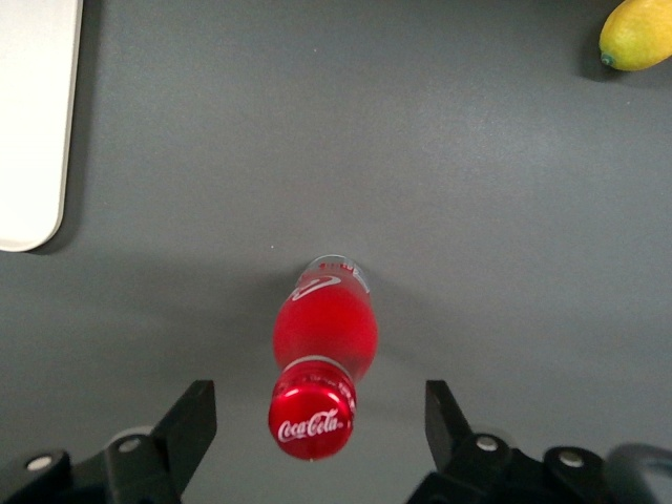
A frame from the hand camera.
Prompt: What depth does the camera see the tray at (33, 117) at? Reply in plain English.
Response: The estimated depth of the tray at (33, 117) from the camera is 0.283 m.

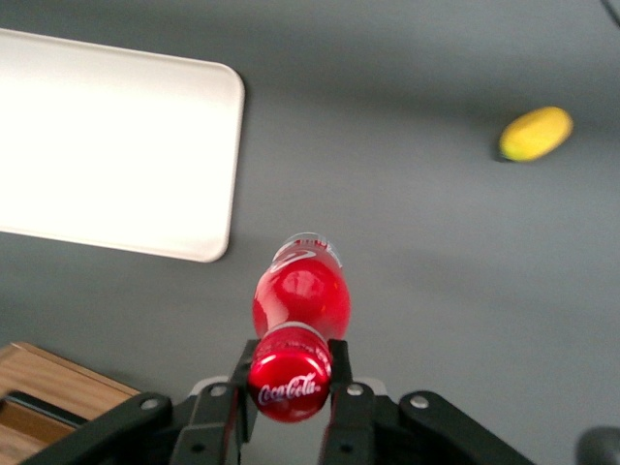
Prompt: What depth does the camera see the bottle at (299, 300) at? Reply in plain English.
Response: The estimated depth of the bottle at (299, 300) from the camera is 0.170 m.

